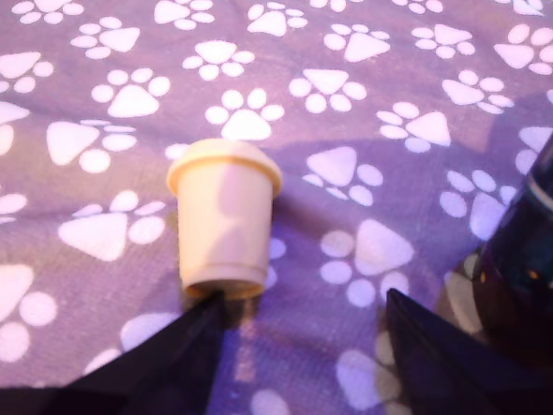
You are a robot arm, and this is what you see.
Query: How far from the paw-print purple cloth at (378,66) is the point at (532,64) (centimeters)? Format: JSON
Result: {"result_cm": 7.8}
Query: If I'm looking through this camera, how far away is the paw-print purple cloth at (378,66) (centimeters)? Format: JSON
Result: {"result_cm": 20.6}
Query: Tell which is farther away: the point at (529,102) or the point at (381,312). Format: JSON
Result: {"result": "point at (529,102)"}
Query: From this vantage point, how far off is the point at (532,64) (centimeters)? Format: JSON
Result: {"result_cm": 21.1}
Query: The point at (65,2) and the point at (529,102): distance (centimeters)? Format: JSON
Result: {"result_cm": 23.8}
